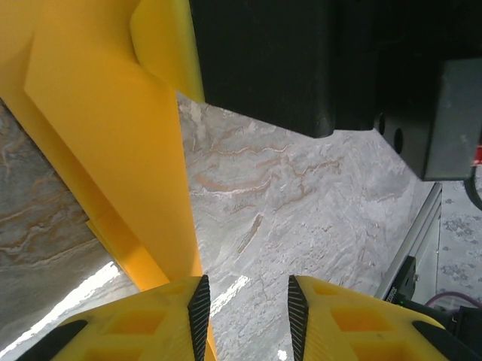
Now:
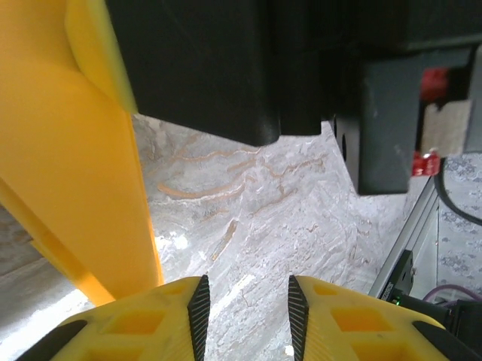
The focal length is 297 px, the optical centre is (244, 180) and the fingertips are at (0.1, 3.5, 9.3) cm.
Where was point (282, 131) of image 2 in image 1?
[336, 126]
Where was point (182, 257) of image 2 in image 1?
[212, 247]
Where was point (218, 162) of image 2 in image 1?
[248, 157]
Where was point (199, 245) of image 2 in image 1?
[228, 237]
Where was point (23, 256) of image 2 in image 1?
[79, 236]
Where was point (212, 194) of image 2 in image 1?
[242, 188]
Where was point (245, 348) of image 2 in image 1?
[262, 341]
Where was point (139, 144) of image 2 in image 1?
[183, 136]
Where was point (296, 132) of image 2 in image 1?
[348, 127]
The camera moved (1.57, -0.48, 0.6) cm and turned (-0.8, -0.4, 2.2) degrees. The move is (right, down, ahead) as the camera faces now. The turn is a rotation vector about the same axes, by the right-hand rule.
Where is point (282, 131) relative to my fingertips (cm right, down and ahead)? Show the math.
Match in image 1: (336, 126)
Lens distortion: small
Without the rotation = (336, 126) rotated by (0.8, 0.4, -2.2) degrees = (336, 118)
Shift in x = 336 − 282 = 54 px
Pixels from centre = 336 − 244 = 92 px
Depth = (focal length × move right − pixels from centre × move ahead) / shift = (297 × 1.57 − 92 × 0.6) / 54 = (466.29 − 55.2) / 54 = 411.09 / 54 = 7.6 cm
Right of the camera = (x − centre x) × depth / focal length = (282 − 244) × 7.6 / 297 = 1.0 cm
Down from the camera = (y − centre y) × depth / focal length = (131 − 180) × 7.6 / 297 = -1.3 cm
From the fingertips = (right, down, depth) − fingertips = (1.0, -1.3, 7.6) − (0.1, 3.5, 9.3) = (0.9, -4.8, -1.7) cm
Between the fingers? no
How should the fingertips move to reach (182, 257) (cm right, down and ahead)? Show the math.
Match in image 1: (212, 247)
Lens distortion: small
Without the rotation = (212, 247) rotated by (0.8, 0.4, -2.2) degrees = (217, 244)
Shift in x = 217 − 182 = 35 px
Pixels from centre = 217 − 244 = -27 px
Depth = (focal length × move right − pixels from centre × move ahead) / shift = (297 × 1.57 − (-27) × 0.6) / 35 = (466.29 − (-16.2)) / 35 = 482.49 / 35 = 13.8 cm
Right of the camera = (x − centre x) × depth / focal length = (182 − 244) × 13.8 / 297 = -2.9 cm
Down from the camera = (y − centre y) × depth / focal length = (257 − 180) × 13.8 / 297 = 3.6 cm
From the fingertips = (right, down, depth) − fingertips = (-2.9, 3.6, 13.8) − (0.1, 3.5, 9.3) = (-3.0, 0.1, 4.5) cm
Between the fingers? no
